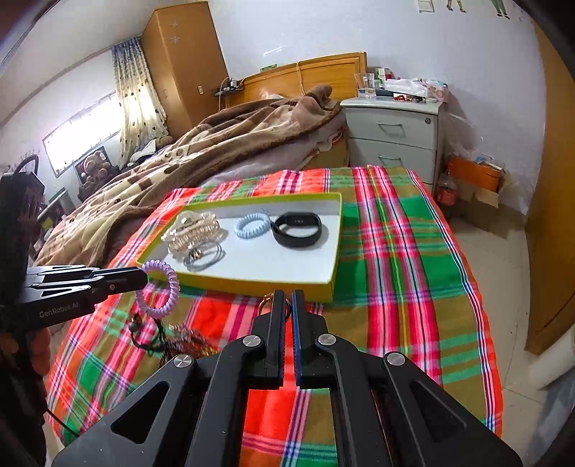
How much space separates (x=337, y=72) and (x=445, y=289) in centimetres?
131.2

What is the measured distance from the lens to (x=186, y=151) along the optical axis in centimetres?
102.8

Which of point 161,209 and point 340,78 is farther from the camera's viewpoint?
point 340,78

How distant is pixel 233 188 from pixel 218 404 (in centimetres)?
43.1

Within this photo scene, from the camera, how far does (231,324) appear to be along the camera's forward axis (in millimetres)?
206

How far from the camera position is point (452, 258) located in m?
0.197

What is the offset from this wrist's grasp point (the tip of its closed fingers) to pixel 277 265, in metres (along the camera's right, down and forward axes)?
(-0.010, -0.009, 0.125)

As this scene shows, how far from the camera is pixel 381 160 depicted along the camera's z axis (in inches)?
31.83

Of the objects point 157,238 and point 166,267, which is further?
point 157,238

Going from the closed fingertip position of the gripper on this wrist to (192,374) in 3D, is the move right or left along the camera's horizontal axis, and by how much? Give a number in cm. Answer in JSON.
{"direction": "left", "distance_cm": 3.2}

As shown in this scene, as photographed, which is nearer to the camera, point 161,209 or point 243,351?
point 243,351

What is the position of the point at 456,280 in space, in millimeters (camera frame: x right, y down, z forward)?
(176, 40, 177)

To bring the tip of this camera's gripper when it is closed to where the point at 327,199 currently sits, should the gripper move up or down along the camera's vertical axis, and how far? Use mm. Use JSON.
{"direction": "up", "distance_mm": 94}

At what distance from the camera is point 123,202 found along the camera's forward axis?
0.732m

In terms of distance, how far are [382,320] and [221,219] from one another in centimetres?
29.0

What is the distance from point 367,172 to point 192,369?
408 mm

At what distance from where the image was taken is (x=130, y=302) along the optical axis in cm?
25.6

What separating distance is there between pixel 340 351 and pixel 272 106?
1306mm

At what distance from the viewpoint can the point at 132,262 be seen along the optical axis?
0.334 m

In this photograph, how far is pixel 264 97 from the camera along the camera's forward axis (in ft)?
4.866

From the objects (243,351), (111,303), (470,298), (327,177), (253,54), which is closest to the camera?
(243,351)

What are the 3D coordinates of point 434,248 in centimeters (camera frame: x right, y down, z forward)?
(17.3, 0.8, 21.6)

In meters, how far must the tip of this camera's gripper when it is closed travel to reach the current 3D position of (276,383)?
0.066

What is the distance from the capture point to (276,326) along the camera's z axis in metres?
0.088

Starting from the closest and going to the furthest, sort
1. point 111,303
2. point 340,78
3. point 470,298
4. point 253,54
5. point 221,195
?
1. point 470,298
2. point 111,303
3. point 221,195
4. point 340,78
5. point 253,54

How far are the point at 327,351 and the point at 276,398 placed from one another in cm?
11.4

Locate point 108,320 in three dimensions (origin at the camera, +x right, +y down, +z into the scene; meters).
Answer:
(-0.263, 0.118, 0.234)
